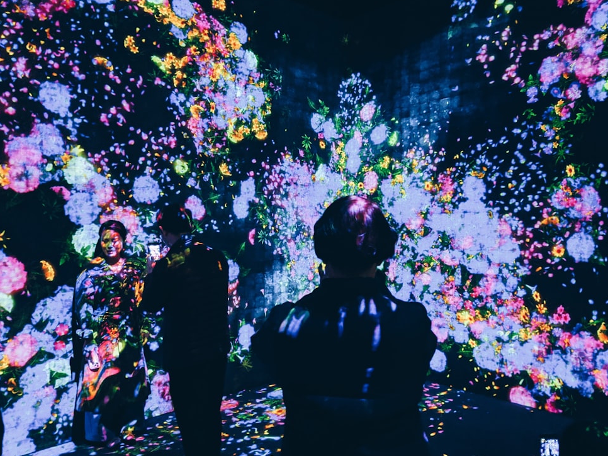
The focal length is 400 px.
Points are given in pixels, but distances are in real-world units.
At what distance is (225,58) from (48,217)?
2040mm

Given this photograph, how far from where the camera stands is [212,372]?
7.34ft

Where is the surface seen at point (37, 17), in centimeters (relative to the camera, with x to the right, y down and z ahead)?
(-183, -144, 273)

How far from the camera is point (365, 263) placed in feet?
3.35

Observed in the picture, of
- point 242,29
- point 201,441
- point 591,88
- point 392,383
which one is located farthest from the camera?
point 242,29

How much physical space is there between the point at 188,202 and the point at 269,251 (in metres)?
0.99

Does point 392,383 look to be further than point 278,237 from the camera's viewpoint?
No

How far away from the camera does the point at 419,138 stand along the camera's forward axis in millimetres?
4115

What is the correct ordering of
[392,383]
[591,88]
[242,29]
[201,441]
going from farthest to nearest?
[242,29], [591,88], [201,441], [392,383]

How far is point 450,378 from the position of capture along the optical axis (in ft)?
12.4

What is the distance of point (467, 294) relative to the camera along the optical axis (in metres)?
3.67

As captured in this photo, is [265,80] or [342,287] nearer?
[342,287]

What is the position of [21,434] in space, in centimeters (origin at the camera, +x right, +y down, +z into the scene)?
(-186, 136, 262)

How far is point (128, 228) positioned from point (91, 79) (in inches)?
44.7

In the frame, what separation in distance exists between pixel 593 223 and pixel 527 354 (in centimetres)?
117

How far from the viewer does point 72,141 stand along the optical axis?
287 centimetres

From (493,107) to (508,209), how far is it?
0.93 meters

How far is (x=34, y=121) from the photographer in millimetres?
2721

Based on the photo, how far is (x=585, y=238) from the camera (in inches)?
118

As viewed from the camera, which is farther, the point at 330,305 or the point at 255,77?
the point at 255,77

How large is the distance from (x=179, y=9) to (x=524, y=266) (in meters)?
3.65

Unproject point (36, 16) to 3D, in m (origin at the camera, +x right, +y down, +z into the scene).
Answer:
(-1.83, -1.45, 2.72)

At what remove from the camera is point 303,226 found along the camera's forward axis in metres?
4.30
